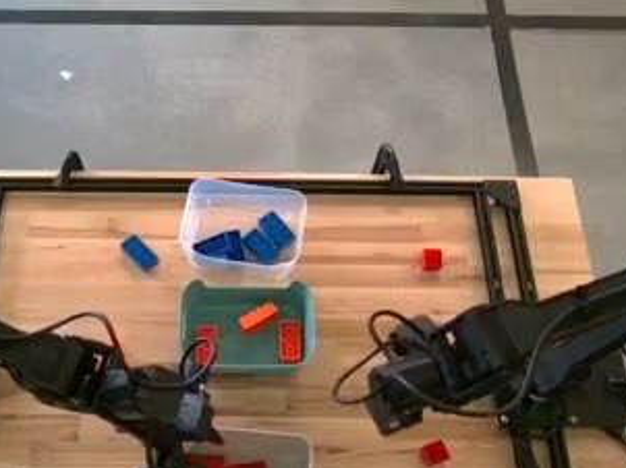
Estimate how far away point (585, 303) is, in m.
0.643
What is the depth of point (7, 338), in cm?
70.7
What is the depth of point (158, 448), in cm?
81.6
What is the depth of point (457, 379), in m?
0.674
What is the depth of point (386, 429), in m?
0.787
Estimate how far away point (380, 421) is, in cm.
79.1
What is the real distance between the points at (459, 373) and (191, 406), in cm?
30.1
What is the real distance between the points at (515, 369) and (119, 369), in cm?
41.4
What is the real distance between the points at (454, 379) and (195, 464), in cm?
33.9
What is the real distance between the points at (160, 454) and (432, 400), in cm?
32.8
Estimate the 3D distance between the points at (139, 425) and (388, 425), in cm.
29.6
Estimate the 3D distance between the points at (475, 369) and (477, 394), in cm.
3.1
